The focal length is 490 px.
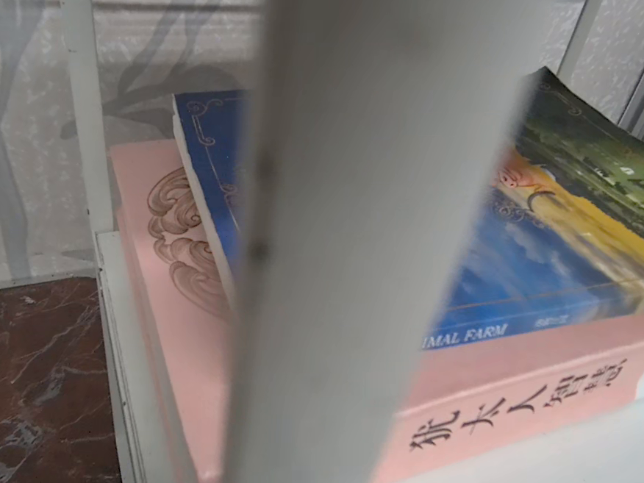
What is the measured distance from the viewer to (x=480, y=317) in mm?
151

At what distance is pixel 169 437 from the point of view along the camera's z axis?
143 millimetres

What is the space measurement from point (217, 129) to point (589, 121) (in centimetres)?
18.4

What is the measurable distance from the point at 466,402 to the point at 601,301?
5.2cm

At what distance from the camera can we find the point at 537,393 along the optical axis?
0.170 meters

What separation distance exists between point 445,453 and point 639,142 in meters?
0.176

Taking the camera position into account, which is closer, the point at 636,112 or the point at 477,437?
the point at 477,437

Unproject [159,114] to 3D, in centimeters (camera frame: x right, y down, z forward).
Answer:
(-15.7, -11.4, 45.4)

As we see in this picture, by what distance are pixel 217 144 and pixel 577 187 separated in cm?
14.7

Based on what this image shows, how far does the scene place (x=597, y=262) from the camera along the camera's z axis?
18.2 centimetres

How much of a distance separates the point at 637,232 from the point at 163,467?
18.3 cm

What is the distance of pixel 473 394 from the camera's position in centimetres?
15.4

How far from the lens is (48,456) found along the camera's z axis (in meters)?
0.313

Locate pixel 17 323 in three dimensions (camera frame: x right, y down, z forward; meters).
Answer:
(-0.267, 0.067, 0.395)

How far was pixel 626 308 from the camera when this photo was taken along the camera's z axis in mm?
174

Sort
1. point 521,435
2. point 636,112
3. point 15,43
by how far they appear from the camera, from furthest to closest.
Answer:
point 636,112, point 15,43, point 521,435

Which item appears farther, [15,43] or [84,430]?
[15,43]

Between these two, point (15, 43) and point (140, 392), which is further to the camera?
point (15, 43)

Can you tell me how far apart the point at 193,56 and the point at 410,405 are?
1.275 ft

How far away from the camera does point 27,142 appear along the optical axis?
0.406m

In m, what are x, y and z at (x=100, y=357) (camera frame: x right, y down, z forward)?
(-0.185, 0.091, 0.386)

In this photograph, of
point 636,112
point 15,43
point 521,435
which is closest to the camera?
point 521,435

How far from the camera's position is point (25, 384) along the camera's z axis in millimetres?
352
